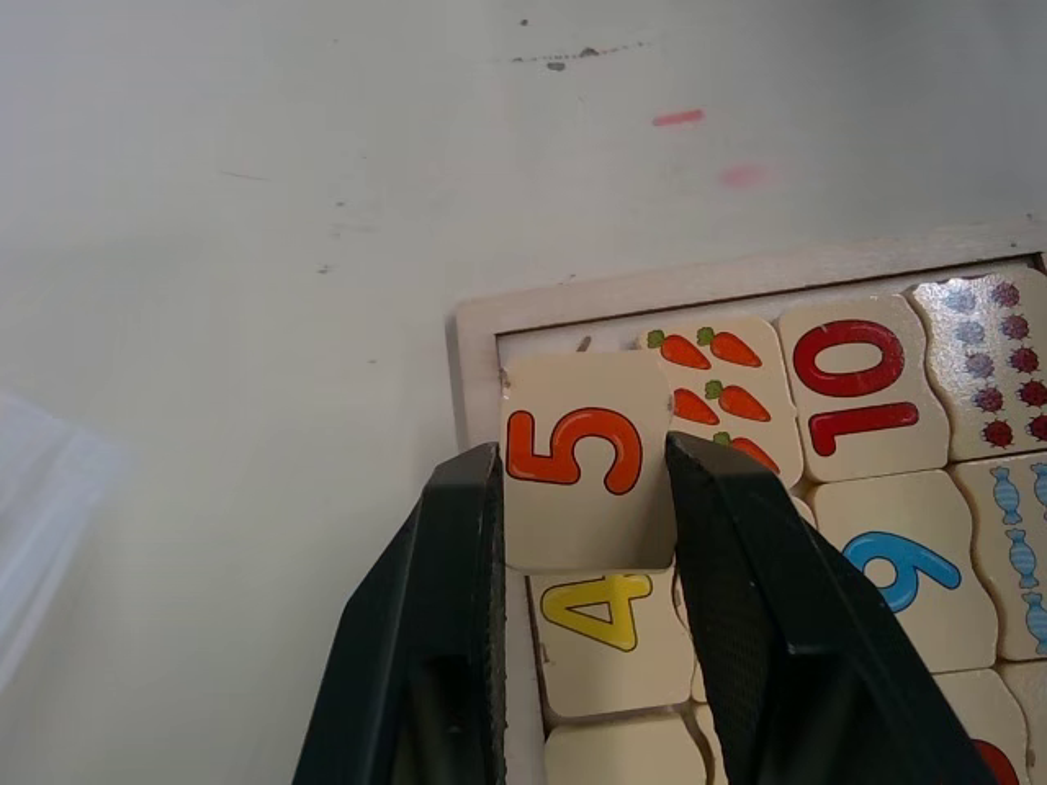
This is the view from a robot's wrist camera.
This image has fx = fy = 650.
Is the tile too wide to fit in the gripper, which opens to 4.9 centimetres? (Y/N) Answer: N.
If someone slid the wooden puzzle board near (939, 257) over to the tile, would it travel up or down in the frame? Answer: Down.
